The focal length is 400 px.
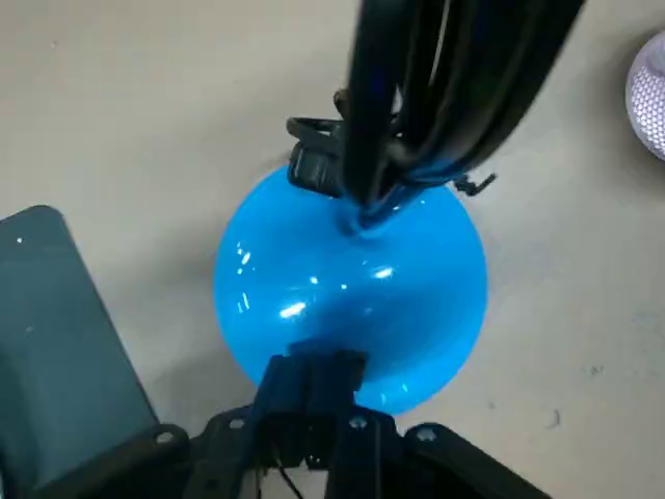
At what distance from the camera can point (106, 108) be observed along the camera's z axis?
207mm

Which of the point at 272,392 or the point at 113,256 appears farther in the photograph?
the point at 113,256

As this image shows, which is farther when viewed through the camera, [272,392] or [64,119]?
[64,119]

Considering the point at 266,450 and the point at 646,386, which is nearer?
the point at 266,450

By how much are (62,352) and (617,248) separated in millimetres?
299

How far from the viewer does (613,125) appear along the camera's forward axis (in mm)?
222

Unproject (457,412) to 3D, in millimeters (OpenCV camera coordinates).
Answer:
(65, 85, 214)

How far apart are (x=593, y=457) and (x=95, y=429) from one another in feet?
0.865

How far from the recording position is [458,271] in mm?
204

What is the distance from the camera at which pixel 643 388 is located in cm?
22.0

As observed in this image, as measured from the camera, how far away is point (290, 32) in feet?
0.698

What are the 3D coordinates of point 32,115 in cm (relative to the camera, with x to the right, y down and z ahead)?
(-15.5, -7.1, 20.4)

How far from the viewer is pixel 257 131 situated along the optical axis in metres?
0.211

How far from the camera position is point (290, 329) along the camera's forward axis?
203 mm

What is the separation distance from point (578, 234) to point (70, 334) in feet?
0.896

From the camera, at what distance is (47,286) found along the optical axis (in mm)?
201

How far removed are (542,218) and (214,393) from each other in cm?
19.8

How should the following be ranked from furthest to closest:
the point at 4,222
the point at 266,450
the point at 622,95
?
the point at 622,95
the point at 4,222
the point at 266,450

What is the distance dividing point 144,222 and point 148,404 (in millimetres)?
93

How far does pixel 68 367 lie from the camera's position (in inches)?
7.91

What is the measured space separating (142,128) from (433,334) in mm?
183

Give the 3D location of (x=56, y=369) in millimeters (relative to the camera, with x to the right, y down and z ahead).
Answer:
(-141, 58, 201)

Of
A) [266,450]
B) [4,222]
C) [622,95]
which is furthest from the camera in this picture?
[622,95]
